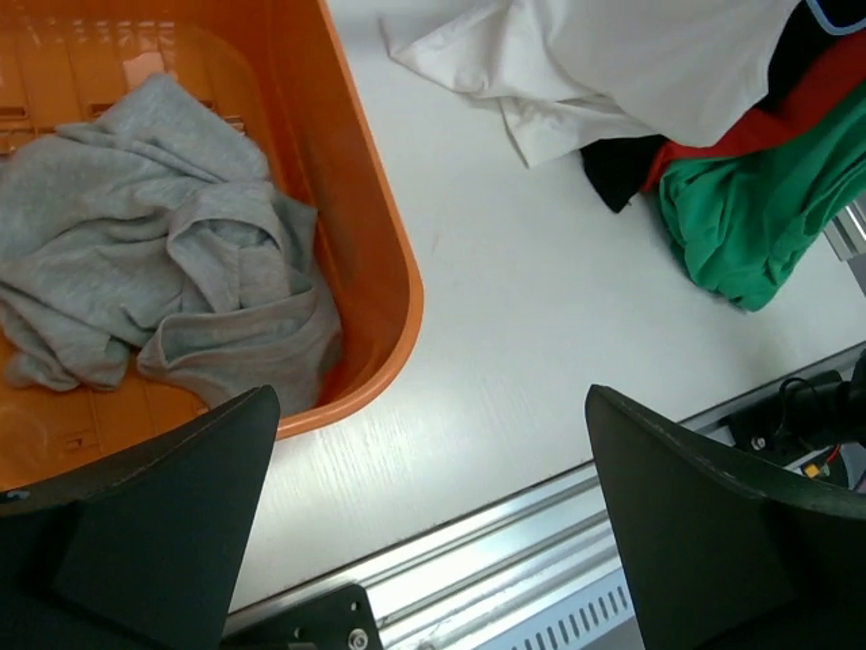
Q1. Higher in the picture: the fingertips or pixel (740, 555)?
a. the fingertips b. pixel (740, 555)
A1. a

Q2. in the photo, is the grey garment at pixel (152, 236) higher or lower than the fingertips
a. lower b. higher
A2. b

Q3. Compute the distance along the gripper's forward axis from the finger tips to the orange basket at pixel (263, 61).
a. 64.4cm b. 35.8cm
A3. b

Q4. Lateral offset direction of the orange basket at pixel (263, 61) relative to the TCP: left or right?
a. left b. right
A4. a

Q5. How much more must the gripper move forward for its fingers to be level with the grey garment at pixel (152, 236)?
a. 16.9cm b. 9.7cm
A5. a

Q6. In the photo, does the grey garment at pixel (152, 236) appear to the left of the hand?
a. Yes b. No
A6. a

